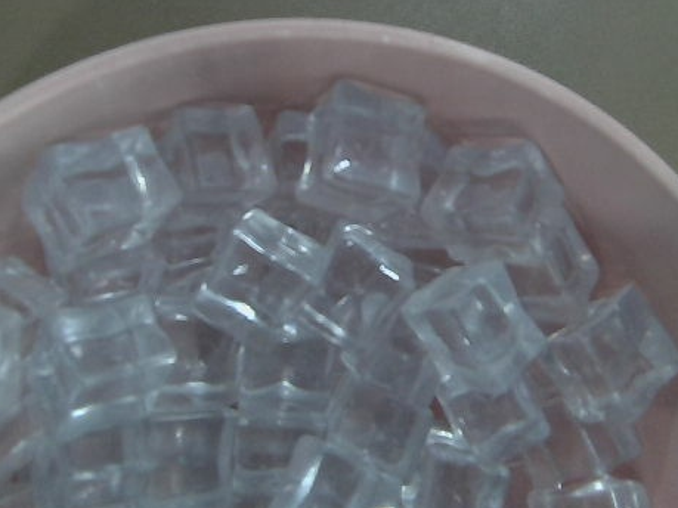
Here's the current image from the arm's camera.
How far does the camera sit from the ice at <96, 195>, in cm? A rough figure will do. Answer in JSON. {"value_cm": 14}
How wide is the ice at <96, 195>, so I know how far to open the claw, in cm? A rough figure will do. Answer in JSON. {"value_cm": 3}
